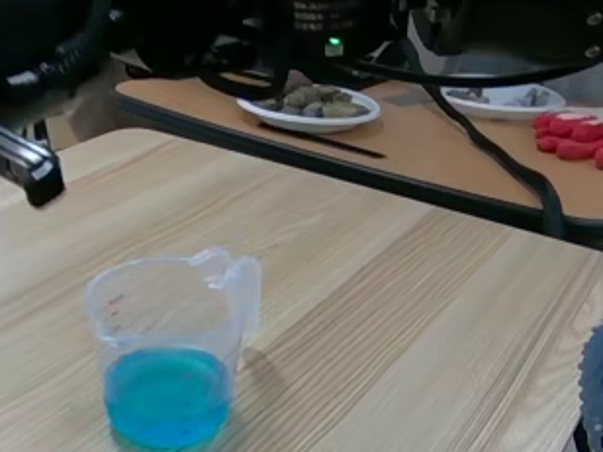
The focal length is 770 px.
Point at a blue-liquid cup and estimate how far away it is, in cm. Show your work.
Location: (175, 317)
Edges: (170, 259), (200, 442)
Size in pixels = √((200 − 170)² + (442 − 259)²) = 185 px
Actual size ≈ 11.1 cm
Depth = focal length × actual size / size in pixels = 770 × 11.1 / 185 = 46.2 cm
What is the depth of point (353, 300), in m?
0.60
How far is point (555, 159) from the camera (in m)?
0.87
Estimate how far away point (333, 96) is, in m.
0.97
